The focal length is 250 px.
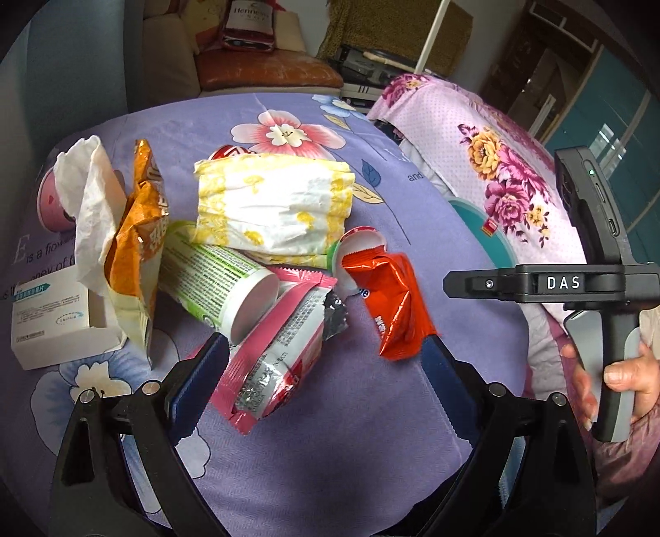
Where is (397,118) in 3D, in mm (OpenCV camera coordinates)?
(238, -472, 672)

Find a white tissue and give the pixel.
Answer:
(88, 193)

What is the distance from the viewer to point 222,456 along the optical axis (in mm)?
124

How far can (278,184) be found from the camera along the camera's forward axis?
186 millimetres

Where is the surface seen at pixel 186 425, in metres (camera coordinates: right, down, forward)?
(-0.046, 0.053, 0.065)

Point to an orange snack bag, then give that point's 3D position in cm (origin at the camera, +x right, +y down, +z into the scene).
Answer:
(140, 231), at (-8.9, -1.8, 10.0)

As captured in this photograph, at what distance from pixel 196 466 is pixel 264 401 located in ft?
0.26

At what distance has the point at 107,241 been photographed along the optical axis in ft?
0.31

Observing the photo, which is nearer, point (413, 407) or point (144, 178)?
point (144, 178)

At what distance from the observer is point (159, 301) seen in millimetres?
167

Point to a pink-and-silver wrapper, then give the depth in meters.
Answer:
(280, 355), 0.137 meters

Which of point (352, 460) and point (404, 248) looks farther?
point (404, 248)

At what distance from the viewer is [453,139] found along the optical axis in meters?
0.55

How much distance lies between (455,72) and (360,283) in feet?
9.41

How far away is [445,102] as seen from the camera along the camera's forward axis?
0.55 metres

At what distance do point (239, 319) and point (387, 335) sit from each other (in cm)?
9.7

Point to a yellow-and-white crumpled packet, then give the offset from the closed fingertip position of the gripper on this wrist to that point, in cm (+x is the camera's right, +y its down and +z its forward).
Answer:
(276, 206), offset (-3.5, -8.2, 5.7)

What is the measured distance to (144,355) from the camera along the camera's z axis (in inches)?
5.63

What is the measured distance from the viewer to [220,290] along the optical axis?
0.13 meters

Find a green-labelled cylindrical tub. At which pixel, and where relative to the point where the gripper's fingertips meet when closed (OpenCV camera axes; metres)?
(218, 284), offset (-0.059, -0.026, 0.005)

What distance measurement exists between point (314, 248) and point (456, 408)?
16.0 centimetres

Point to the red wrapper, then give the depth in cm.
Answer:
(392, 301), 18.4 cm

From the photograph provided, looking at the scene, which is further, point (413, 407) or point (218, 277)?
point (413, 407)
